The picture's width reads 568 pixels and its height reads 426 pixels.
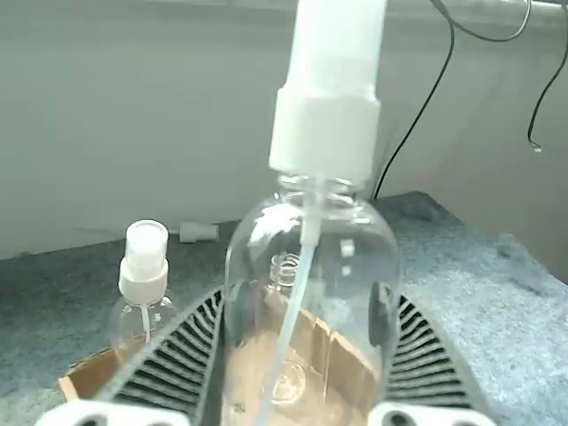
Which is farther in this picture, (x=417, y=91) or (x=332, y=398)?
(x=417, y=91)

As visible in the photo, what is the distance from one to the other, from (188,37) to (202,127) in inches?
3.41

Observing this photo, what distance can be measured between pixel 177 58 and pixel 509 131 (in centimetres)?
50.6

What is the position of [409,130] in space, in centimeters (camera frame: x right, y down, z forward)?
(15.4, -11.1, 53.3)

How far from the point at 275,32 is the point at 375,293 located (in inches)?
14.49

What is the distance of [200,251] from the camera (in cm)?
42.1

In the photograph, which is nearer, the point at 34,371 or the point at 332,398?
the point at 332,398

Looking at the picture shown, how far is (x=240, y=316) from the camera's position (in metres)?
0.094

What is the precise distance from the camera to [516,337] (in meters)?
0.337

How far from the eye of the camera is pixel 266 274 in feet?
0.290

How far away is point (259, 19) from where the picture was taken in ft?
1.260

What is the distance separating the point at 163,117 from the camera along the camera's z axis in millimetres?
396

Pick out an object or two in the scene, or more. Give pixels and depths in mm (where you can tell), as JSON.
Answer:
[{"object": "capped bottle", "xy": [143, 294], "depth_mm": 198}, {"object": "clear bottle", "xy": [311, 257]}]

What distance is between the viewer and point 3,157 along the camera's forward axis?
352 millimetres

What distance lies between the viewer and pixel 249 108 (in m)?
0.429

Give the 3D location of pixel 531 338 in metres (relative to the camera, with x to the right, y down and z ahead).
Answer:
(0.199, 0.105, 0.336)

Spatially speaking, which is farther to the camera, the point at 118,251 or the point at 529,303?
the point at 118,251

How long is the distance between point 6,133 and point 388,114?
15.98 inches
